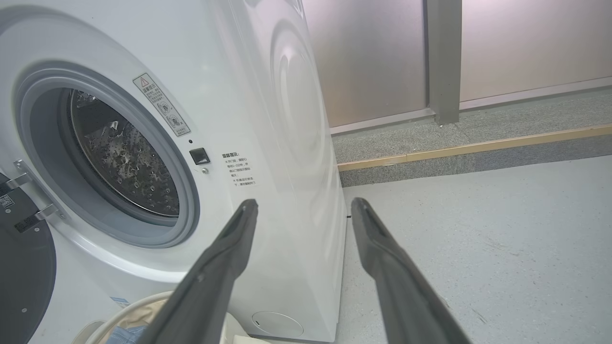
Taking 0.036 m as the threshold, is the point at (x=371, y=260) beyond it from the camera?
Yes.
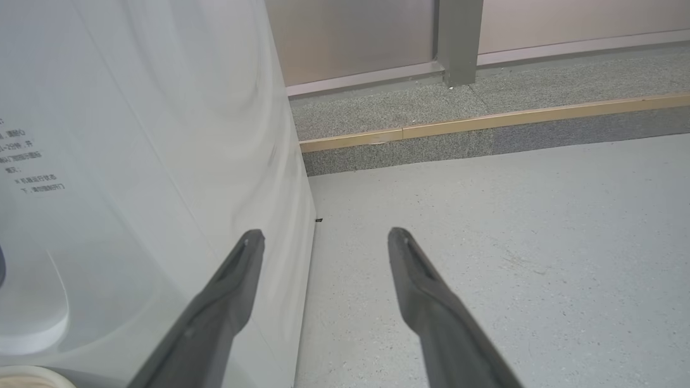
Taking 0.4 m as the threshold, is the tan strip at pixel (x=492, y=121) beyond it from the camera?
Yes.
